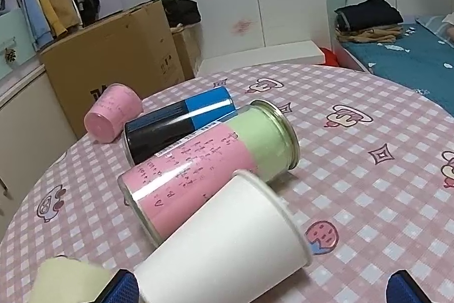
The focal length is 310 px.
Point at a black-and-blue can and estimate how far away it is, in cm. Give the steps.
Pixel: (175, 126)
Opposite edges: (126, 146), (229, 93)
Apparent size = sqrt((229 - 126)**2 + (146 - 93)**2) = 116 px
Real size ~ 10.6 cm
Distance from the camera = focal length * real size / apparent size = 310 * 10.6 / 116 = 28.3 cm
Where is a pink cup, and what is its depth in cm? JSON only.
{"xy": [110, 111], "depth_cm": 36.9}
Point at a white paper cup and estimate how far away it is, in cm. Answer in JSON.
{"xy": [225, 255], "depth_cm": 15.4}
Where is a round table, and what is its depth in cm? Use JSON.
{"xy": [410, 240], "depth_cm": 19.5}
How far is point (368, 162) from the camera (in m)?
0.265
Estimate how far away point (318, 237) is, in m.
0.215
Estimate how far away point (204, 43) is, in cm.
153.9
